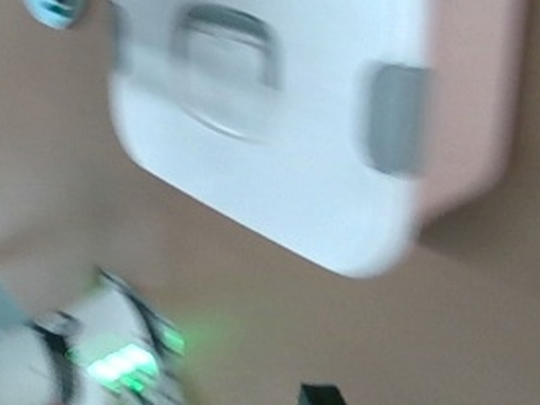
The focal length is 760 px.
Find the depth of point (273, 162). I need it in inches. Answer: It's 21.5 in away.
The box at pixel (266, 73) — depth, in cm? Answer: It's about 52.7 cm away.
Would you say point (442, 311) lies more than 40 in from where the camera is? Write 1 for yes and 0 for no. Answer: 0
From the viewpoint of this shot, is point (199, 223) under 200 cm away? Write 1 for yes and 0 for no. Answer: 1
